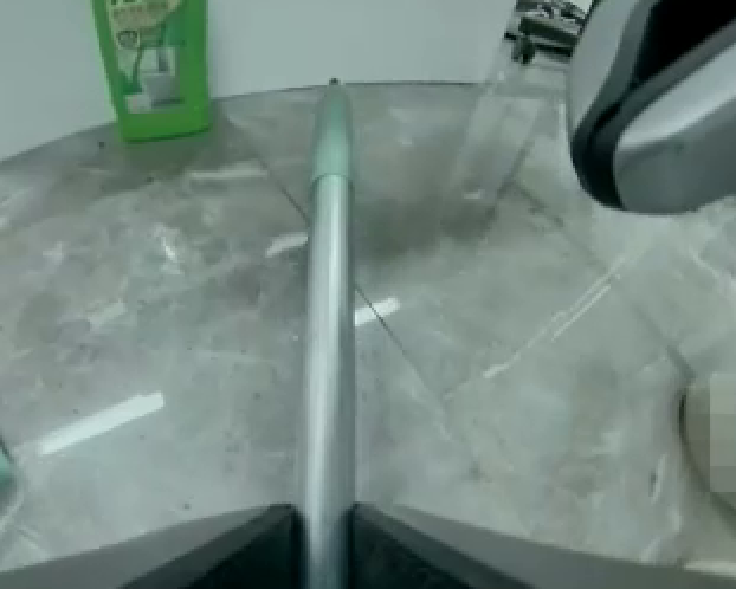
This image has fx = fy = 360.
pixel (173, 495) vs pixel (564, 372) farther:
Pixel (564, 372)
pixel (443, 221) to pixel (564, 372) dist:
137 millimeters
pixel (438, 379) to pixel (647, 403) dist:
162 millimeters
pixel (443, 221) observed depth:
274 millimeters
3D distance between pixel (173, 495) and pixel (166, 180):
220 millimeters
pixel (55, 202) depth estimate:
205 millimeters
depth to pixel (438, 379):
187 millimeters
